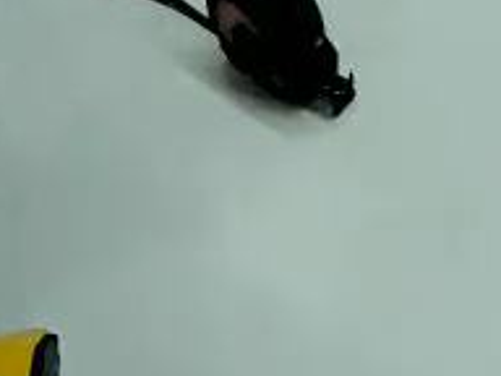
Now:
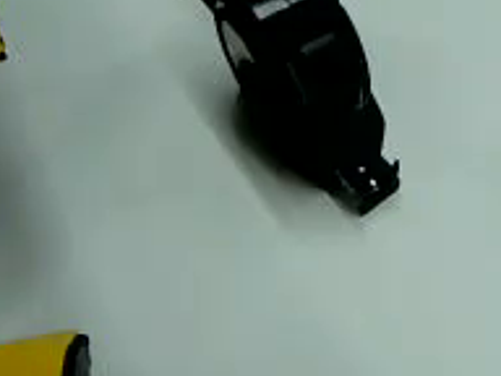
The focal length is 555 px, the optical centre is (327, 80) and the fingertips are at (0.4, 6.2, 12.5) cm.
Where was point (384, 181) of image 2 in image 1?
[344, 90]
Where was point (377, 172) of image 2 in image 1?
[338, 86]
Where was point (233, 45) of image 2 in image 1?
[227, 18]
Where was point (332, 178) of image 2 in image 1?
[309, 97]
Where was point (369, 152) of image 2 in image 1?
[330, 74]
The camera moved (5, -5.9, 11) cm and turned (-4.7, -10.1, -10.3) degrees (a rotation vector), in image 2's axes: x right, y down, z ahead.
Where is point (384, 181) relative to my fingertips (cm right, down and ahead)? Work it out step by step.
In image 1: (344, 90)
Lens distortion: small
Corrected for the turn = (344, 90) rotated by (4.7, 10.1, 10.3) degrees = (445, 56)
Disparity in y = 56 - 181 = -125 px
Pixels from centre = 56 - 80 = -24 px
Depth = (focal length * move down - pixels from centre * move ahead) / disparity = (555 * (-5.9) - (-24) * 11) / (-125) = (-3274.5 - (-264)) / (-125) = -3010.5 / (-125) = 24.1 cm
Right of the camera = (x - centre x) * depth / focal length = (384 - 327) * 24.1 / 555 = 2.5 cm
Down from the camera = (y - centre y) * depth / focal length = (181 - 80) * 24.1 / 555 = 4.4 cm
Offset = (right, down, depth) - fingertips = (2.5, 4.4, 24.1) - (0.4, 6.2, 12.5) = (2.1, -1.8, 11.6) cm
Between the fingers? no
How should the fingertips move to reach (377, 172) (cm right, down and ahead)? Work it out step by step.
In image 1: (338, 86)
Lens distortion: small
Corrected for the turn = (338, 86) rotated by (4.7, 10.1, 10.3) degrees = (440, 51)
Disparity in y = 51 - 172 = -121 px
Pixels from centre = 51 - 80 = -29 px
Depth = (focal length * move down - pixels from centre * move ahead) / disparity = (555 * (-5.9) - (-29) * 11) / (-121) = (-3274.5 - (-319)) / (-121) = -2955.5 / (-121) = 24.4 cm
Right of the camera = (x - centre x) * depth / focal length = (377 - 327) * 24.4 / 555 = 2.2 cm
Down from the camera = (y - centre y) * depth / focal length = (172 - 80) * 24.4 / 555 = 4.0 cm
Offset = (right, down, depth) - fingertips = (2.2, 4.0, 24.4) - (0.4, 6.2, 12.5) = (1.8, -2.2, 11.9) cm
Between the fingers? no
